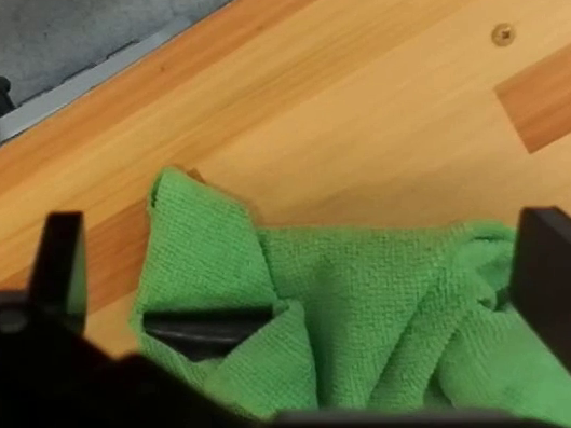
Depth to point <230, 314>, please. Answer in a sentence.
It's roughly 32.0 centimeters from the lens.

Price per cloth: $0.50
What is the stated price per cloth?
$0.50 per cloth

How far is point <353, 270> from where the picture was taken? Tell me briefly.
Roughly 31.5 centimeters.

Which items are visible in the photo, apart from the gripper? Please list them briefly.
Green cloth, black object, wooden surface, screw

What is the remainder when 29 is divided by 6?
The remainder when 29 is divided by 6 is 5.

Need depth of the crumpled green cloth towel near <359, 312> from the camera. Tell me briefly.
Somewhere near 31.6 centimeters.

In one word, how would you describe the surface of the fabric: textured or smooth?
Textured

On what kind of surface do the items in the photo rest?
They rest on a light brown wooden surface made of joined strips.

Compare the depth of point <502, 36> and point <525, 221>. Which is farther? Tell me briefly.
Point <502, 36>.

